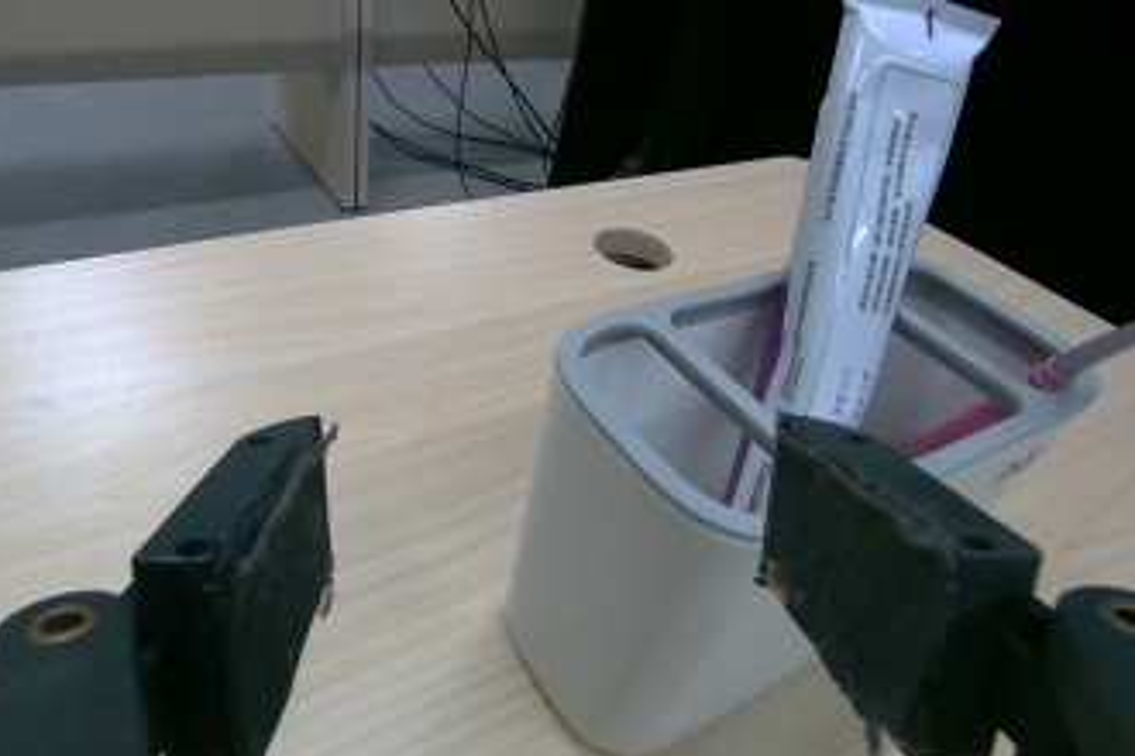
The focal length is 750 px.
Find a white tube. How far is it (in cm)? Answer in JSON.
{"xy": [878, 190], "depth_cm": 20.0}
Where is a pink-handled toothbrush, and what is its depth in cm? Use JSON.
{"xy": [1122, 345], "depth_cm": 17.6}
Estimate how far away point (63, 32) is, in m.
1.250
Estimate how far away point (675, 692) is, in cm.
19.2
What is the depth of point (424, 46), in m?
1.578
